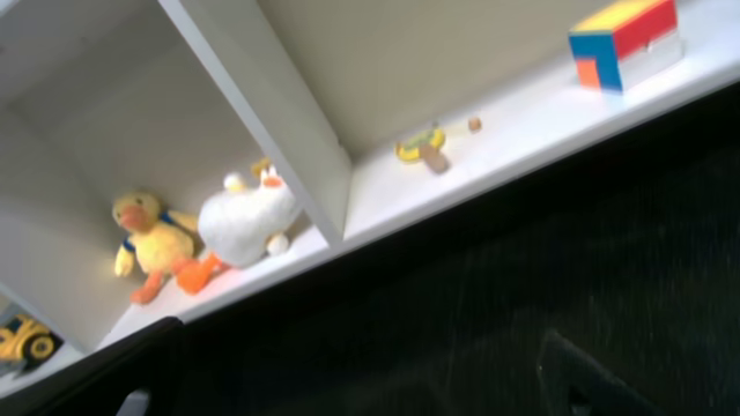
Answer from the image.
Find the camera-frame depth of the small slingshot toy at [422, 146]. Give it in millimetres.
roughly 382 mm

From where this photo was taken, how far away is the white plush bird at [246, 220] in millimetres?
roughly 347 mm

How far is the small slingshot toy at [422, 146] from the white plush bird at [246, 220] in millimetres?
roughly 185 mm

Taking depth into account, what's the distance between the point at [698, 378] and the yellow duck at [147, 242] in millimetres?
roughly 506 mm

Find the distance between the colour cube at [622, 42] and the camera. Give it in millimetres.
roughly 273 mm

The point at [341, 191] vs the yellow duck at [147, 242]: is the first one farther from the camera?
no

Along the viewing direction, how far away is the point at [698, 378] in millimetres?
roughly 200 mm

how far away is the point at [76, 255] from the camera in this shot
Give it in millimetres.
roughly 425 mm

